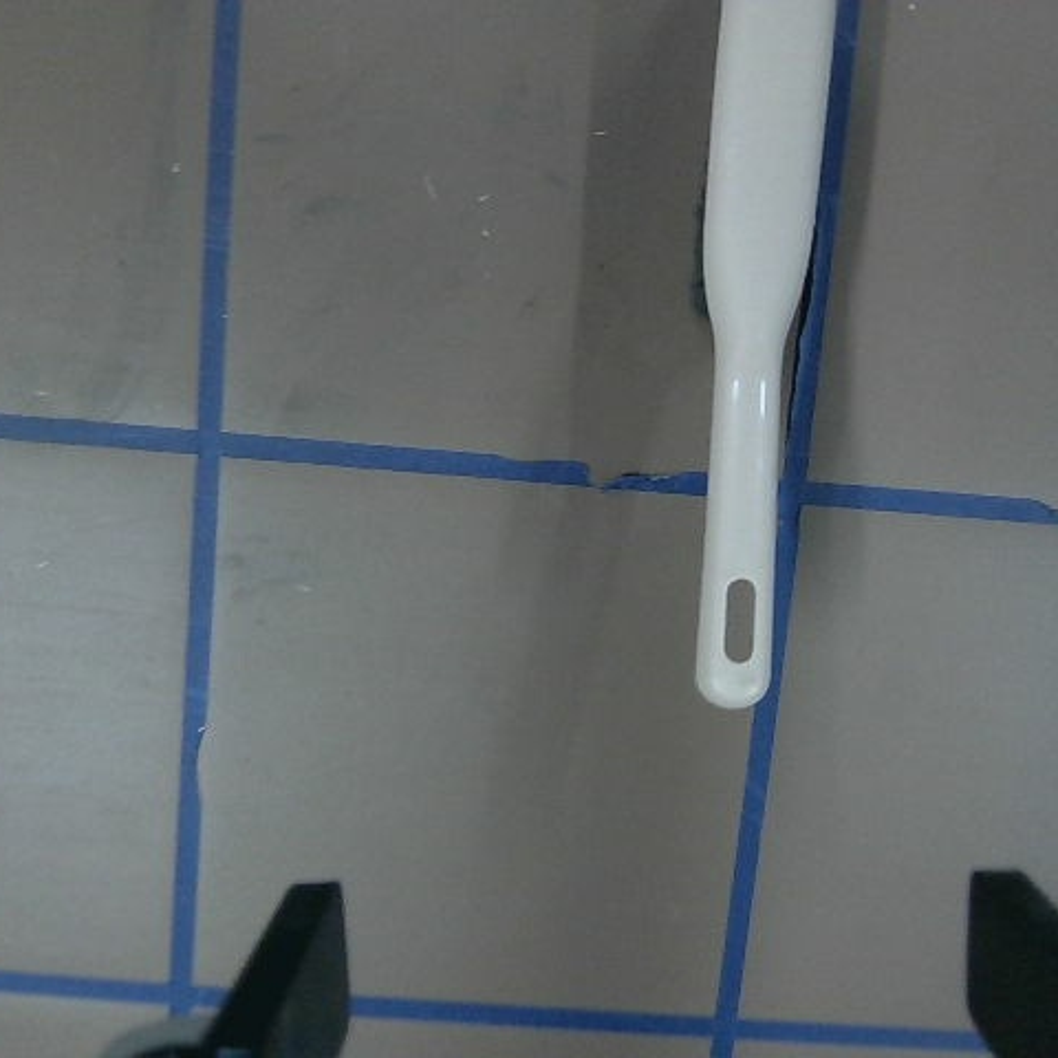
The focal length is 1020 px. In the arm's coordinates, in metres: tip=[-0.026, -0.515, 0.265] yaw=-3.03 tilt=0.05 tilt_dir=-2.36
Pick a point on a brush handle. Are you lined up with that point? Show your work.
Brush handle: pixel (776, 42)
Spot straight below the gripper: (582, 625)
Error right in the image ≈ 0.069 m
Error up in the image ≈ 0.208 m
Image right, in the arm's axes = (cos(yaw), sin(yaw)) = (cos(-3.03), sin(-3.03)) = (-0.994, -0.111)
Image up, in the arm's axes = (-sin(yaw), cos(yaw)) = (0.111, -0.994)
Move = error right × image right + error up × image up = 0.069 × (-0.994, -0.111) + 0.208 × (0.111, -0.994) = (-0.045, -0.214) m
Goal = tip + move = (-0.026, -0.515) + (-0.045, -0.214) = (-0.071, -0.729) m
Length of the move = √((-0.045)² + (-0.214)²) = 0.219 m
Lined up (within 0.02 m)? 0.219 ≥ 0.02, so no
